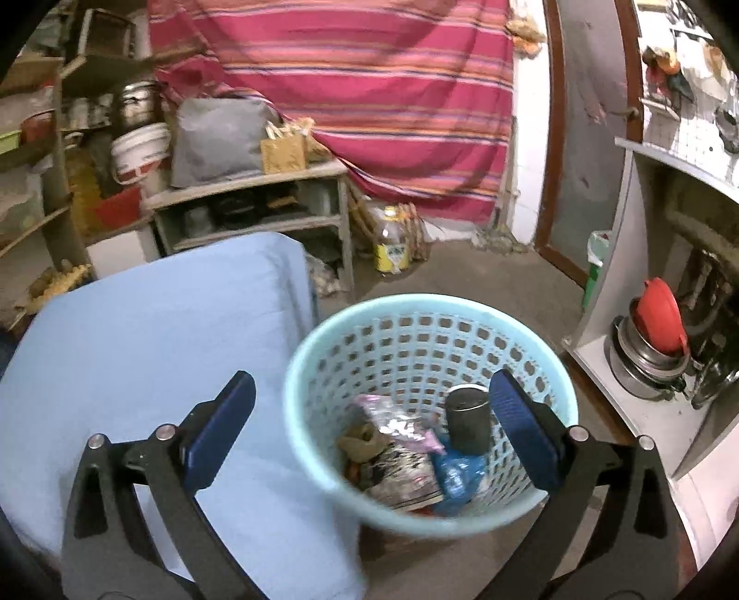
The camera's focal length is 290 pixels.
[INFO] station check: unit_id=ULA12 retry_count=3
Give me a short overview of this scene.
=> This is a cluttered indoor room with crowded shelves and various household containers along its sides. Two gripper fingers reach in from the bottom edge, and the floor and a door can be seen farther back.
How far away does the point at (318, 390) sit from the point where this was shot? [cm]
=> 25.9
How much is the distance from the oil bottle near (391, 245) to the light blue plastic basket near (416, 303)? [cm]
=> 96.9
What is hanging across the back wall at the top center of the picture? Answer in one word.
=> Cloth
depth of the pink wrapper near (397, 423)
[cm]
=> 30.5
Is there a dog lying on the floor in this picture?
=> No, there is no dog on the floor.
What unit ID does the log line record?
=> The log line records the unit ID ULA12.
